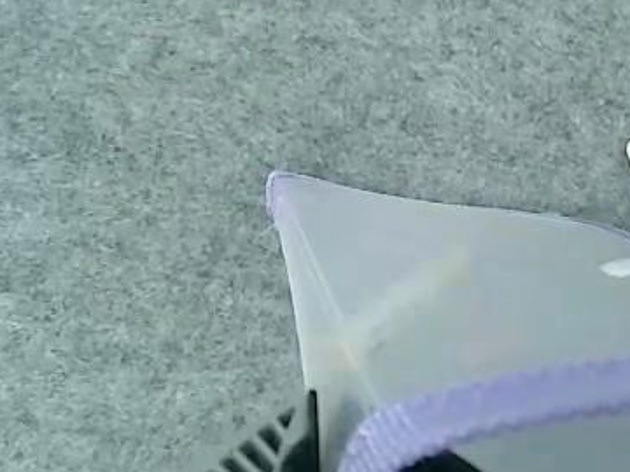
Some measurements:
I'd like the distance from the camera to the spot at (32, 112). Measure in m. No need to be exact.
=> 0.31 m
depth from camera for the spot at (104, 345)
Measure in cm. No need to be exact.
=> 28 cm
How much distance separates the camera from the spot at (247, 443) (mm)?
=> 121 mm
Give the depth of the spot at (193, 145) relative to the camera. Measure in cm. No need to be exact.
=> 31 cm
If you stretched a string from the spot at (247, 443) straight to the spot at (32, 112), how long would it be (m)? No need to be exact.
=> 0.22 m
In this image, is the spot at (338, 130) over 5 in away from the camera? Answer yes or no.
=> yes
